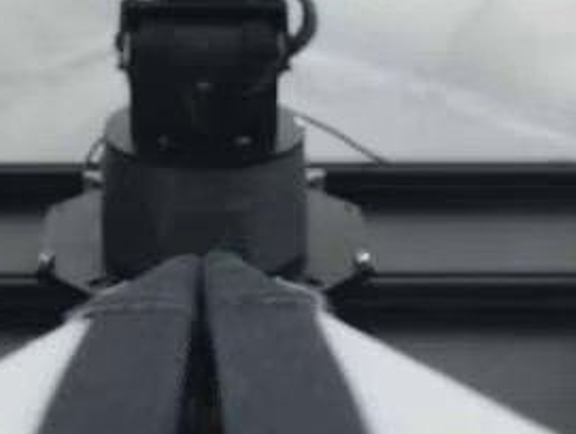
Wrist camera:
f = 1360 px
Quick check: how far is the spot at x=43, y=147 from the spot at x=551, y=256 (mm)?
~380 mm

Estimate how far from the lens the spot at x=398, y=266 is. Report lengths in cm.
~84.1 cm

